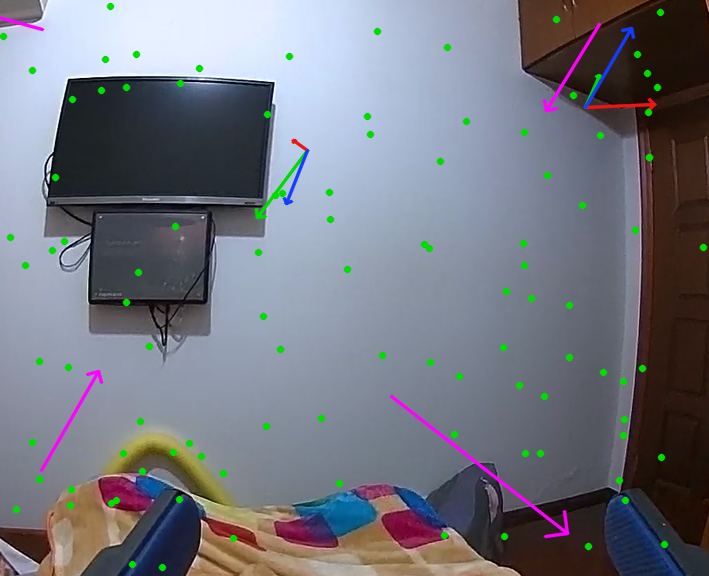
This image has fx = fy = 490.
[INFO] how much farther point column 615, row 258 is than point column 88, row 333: 67 centimeters
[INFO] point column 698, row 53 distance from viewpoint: 141 centimeters
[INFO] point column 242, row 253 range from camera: 159 centimeters
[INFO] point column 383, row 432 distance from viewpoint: 172 centimeters
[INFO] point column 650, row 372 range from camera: 193 centimeters
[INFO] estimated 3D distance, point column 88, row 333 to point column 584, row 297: 199 centimeters
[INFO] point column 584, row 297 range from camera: 203 centimeters
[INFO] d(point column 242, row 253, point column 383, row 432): 80 centimeters
